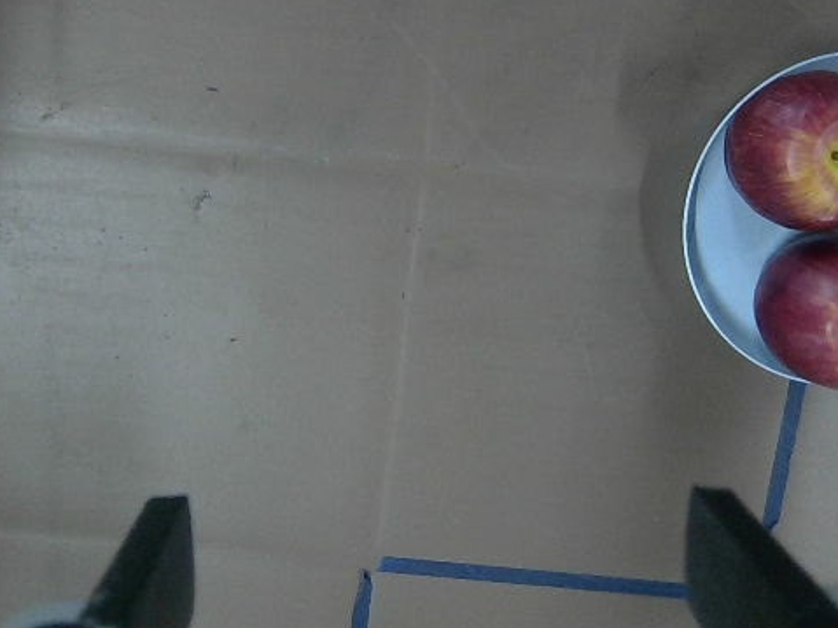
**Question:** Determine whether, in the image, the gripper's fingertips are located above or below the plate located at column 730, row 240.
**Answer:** below

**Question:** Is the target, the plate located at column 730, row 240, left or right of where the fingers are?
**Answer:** right

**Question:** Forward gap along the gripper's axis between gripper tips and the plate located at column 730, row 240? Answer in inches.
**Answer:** 11.8

